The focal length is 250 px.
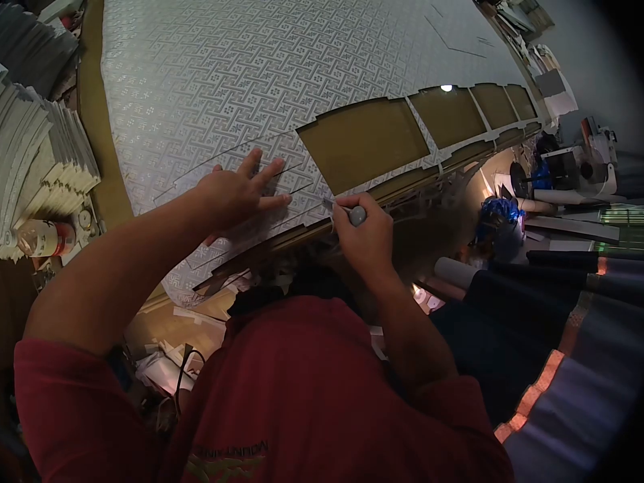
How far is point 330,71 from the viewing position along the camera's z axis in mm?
420

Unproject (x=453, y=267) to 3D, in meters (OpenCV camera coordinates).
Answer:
(0.941, 0.188, 1.574)

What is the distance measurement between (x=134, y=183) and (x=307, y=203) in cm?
32.0

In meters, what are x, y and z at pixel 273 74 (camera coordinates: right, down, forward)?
(-0.085, -0.323, 0.391)

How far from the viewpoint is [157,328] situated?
1.138 metres

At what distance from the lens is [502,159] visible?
1.872 metres

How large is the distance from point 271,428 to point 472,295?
1406mm

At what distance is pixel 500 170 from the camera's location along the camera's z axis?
6.093 feet

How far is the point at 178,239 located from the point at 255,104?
0.300 meters

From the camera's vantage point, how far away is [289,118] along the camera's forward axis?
0.404 m

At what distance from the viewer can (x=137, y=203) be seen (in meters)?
0.340

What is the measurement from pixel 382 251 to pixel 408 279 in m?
1.310

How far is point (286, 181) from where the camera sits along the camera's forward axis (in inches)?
16.08

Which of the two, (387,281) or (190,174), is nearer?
(387,281)

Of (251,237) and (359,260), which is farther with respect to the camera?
(251,237)

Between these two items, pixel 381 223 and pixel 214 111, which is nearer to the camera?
pixel 381 223

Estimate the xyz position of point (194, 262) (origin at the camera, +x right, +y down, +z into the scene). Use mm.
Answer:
(-215, 37, 379)

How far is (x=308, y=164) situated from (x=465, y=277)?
149.3 cm

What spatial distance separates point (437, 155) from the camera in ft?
1.587

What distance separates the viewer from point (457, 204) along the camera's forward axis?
151.8cm

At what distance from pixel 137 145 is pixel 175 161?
94mm
